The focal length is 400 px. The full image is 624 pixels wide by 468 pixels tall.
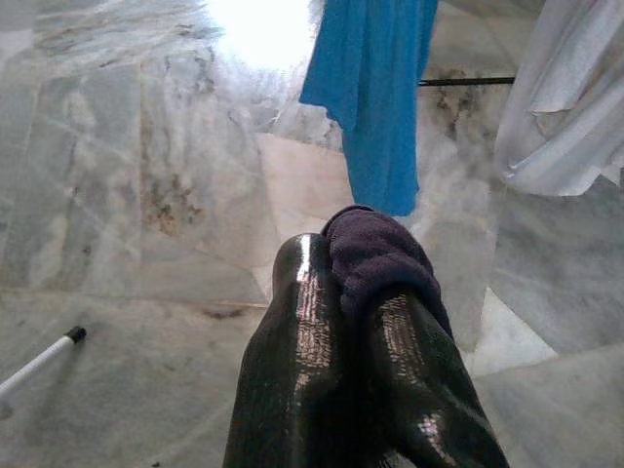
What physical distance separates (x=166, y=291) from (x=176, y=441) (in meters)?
0.29

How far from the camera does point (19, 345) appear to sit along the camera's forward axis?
2.541 feet

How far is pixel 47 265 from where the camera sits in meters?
0.86

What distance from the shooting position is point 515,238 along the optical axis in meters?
0.86

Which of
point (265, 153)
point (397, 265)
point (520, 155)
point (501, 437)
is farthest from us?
point (265, 153)

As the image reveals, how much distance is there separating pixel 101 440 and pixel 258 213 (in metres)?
0.52

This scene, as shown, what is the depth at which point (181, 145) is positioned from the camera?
1.03 metres

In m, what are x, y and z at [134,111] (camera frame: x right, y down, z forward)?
(-0.511, -0.342, 1.111)

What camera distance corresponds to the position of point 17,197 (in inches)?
37.84

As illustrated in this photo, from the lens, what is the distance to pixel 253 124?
3.494ft

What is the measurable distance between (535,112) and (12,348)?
108.5 cm

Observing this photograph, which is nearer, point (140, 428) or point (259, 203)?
point (140, 428)

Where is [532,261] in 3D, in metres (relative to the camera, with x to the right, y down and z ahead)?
(0.459, 0.061, 0.829)

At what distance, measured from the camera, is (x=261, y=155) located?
39.44 inches

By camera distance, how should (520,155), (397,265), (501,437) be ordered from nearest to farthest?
1. (397,265)
2. (501,437)
3. (520,155)

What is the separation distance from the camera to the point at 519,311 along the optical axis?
0.77m

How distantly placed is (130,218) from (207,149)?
10.17 inches

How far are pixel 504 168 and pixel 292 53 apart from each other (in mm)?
741

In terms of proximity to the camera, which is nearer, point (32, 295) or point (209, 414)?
point (209, 414)

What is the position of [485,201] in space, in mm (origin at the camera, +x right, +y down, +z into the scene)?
(391, -72, 907)

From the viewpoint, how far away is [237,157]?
3.282ft

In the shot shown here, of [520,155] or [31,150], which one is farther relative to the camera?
[31,150]

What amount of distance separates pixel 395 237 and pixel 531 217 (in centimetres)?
93.3
